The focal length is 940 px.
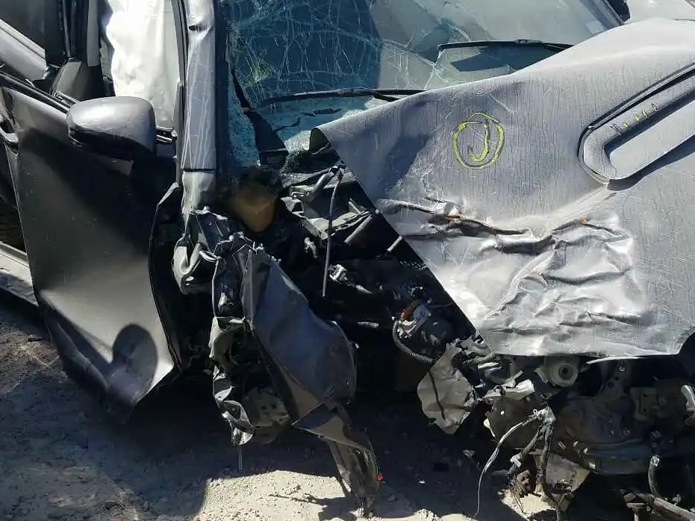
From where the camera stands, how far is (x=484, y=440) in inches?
136

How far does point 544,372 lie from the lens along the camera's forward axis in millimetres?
2624

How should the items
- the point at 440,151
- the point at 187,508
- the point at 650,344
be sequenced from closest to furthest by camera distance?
the point at 650,344 → the point at 440,151 → the point at 187,508

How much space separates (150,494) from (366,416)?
33.6 inches

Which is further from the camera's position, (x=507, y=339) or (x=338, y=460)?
(x=338, y=460)

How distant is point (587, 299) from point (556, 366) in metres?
0.21

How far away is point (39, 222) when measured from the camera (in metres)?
3.80

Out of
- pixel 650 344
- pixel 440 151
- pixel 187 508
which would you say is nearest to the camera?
pixel 650 344

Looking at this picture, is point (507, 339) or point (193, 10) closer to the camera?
point (507, 339)

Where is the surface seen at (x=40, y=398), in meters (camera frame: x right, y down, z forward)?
(-1.26, 0.56, 4.10)

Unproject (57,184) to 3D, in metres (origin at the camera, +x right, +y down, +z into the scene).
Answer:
(-1.08, -0.29, 3.66)

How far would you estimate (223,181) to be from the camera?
299 cm

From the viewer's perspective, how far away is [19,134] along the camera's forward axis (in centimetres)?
386

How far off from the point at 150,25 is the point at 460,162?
1.36 metres

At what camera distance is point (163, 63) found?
3.42 m

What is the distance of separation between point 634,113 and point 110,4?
81.1 inches

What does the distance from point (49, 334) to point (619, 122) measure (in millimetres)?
2552

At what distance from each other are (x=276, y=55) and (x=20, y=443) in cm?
180

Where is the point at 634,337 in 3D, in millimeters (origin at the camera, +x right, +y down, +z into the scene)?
(758, 206, 2444)

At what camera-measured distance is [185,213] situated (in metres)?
2.98

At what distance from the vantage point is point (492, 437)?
338 centimetres

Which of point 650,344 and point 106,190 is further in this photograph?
point 106,190

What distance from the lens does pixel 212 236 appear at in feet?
9.49
